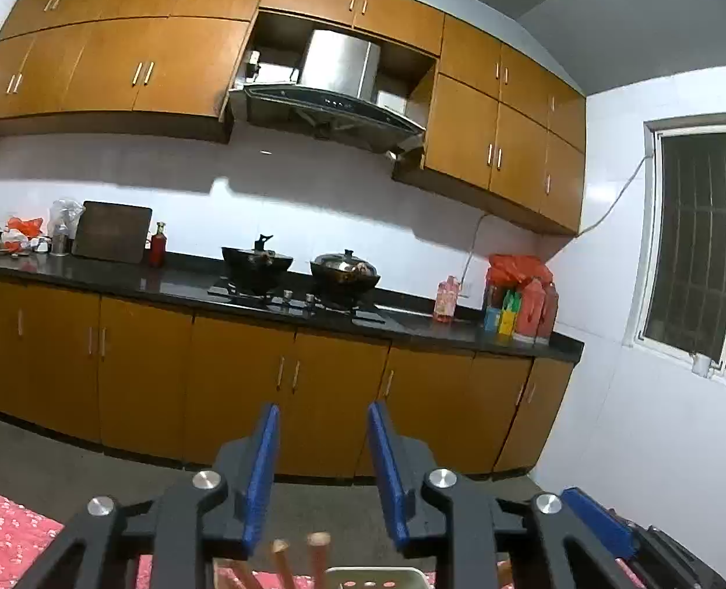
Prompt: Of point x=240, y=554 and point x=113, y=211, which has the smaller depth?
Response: Point x=240, y=554.

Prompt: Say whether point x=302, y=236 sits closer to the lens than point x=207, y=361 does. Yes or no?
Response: No.

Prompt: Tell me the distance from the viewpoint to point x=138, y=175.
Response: 1.49 metres.

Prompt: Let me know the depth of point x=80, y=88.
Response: 1.03 metres.

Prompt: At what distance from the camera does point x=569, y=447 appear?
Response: 1.61 metres.

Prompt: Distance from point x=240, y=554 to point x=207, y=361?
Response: 1.27 metres.

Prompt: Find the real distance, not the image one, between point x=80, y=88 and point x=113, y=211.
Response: 0.67 metres.

